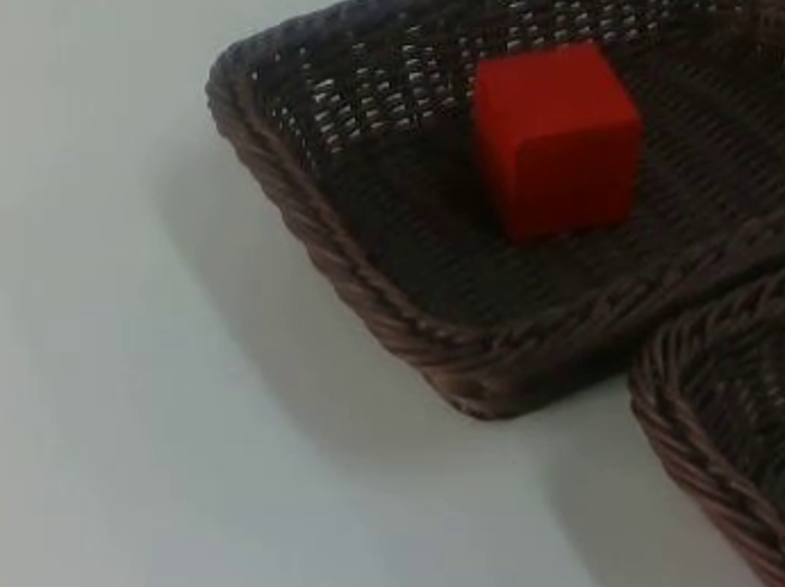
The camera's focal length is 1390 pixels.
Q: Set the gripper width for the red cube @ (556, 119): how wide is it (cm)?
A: 6.2 cm
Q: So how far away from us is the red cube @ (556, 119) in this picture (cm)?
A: 50.6 cm
